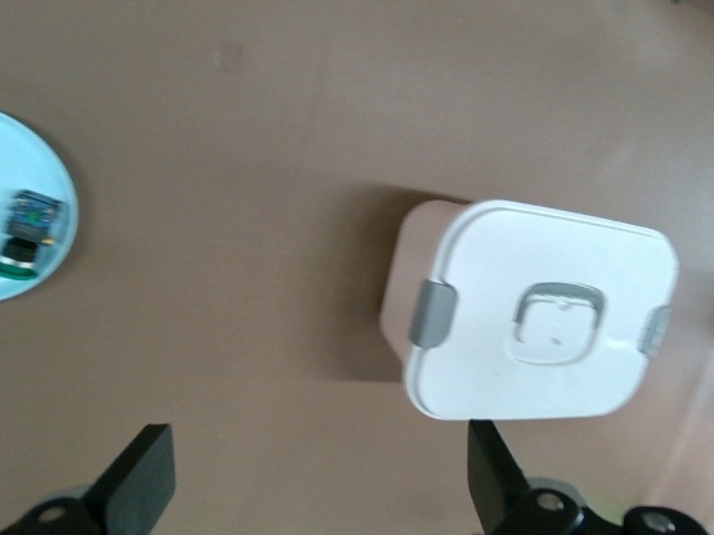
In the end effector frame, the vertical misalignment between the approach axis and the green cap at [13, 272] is 10mm up.
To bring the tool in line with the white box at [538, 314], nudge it right.
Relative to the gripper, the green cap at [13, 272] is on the left.
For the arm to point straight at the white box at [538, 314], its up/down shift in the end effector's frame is 45mm down.
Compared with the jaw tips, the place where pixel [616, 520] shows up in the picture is lower.
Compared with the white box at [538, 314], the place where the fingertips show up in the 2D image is lower.
